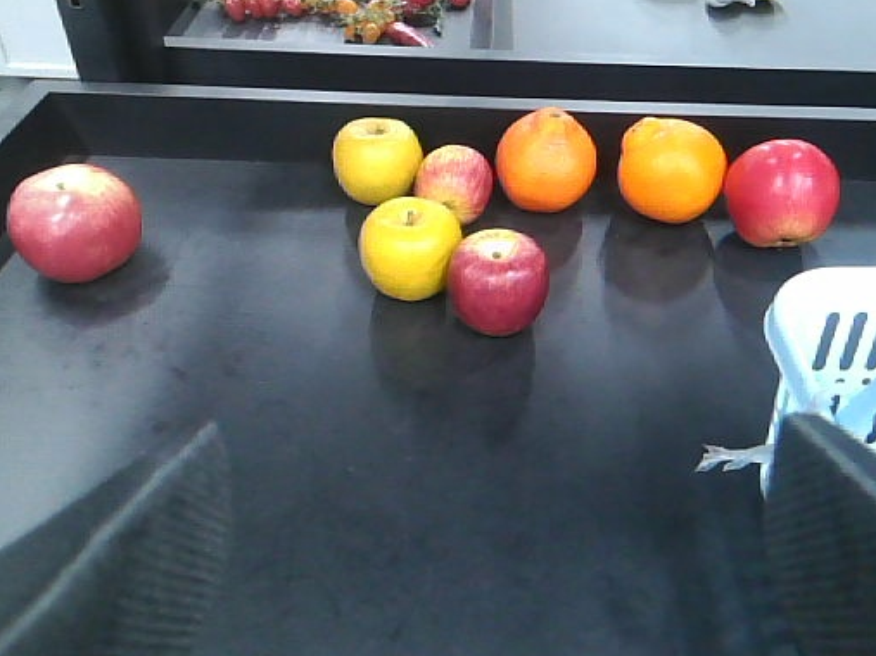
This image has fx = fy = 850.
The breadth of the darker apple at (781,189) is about 3.6 inches.
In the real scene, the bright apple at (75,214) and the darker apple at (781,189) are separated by 21.5 inches, point to point.
